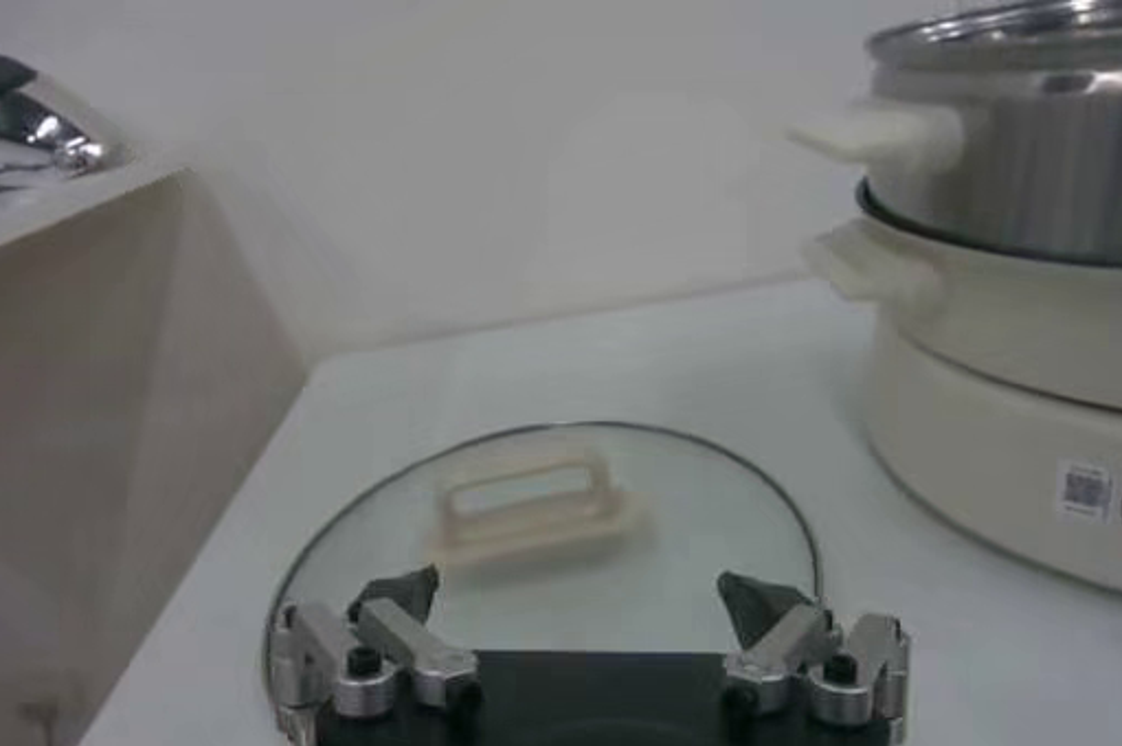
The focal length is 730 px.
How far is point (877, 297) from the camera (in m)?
0.324
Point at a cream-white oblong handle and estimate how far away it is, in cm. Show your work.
Pixel: (881, 132)
Edge pixels: (801, 124), (965, 142)
Size in the image = sqrt((965 - 801)^2 + (142 - 124)^2) = 165 px
Actual size ≈ 7.1 cm
Distance from the camera = focal length * actual size / size in the image = 730 * 7.1 / 165 = 31.4 cm
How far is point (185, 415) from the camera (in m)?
0.756
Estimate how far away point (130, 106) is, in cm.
62.1
